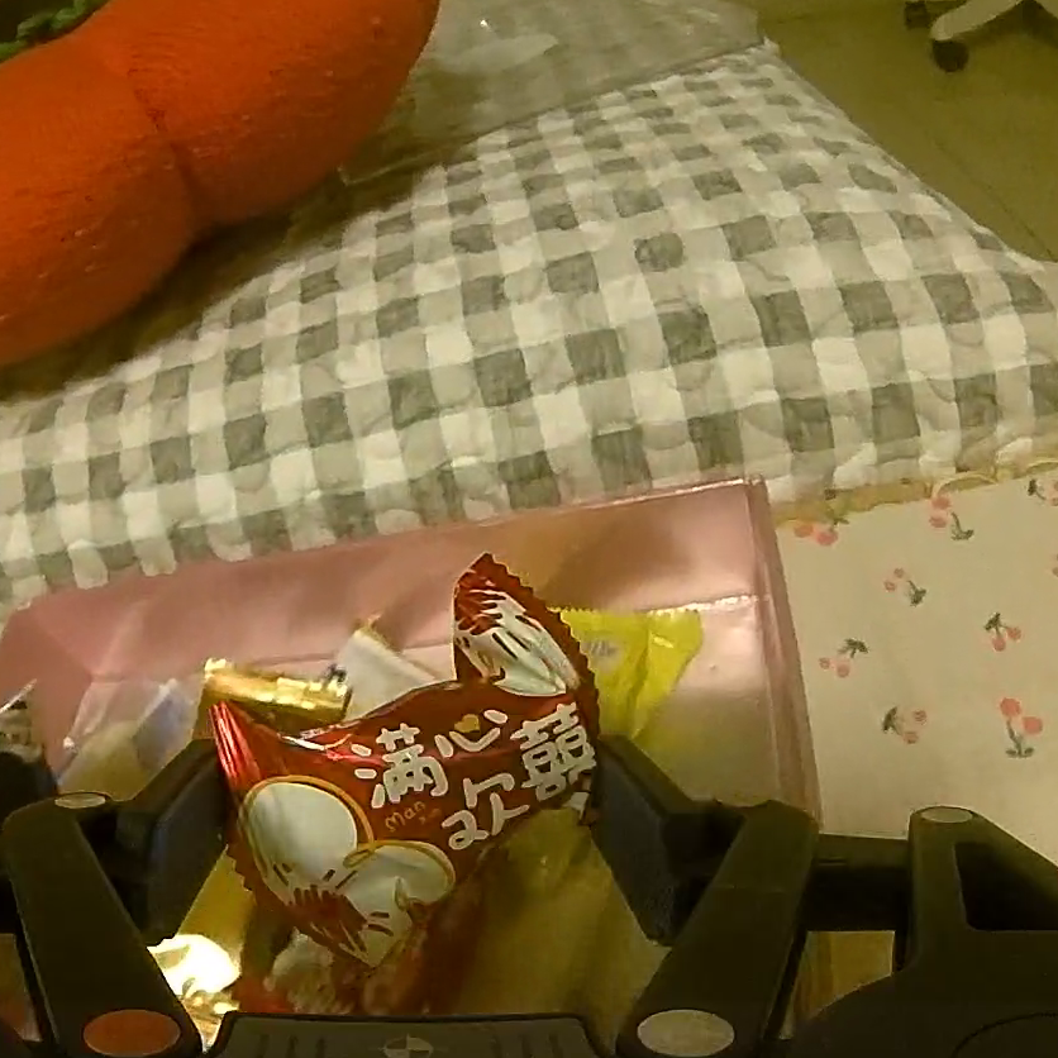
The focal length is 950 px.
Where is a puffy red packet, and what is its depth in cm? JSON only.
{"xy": [370, 818], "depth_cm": 11.8}
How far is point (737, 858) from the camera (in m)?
0.081
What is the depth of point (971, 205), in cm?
101.4
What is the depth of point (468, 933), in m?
0.181
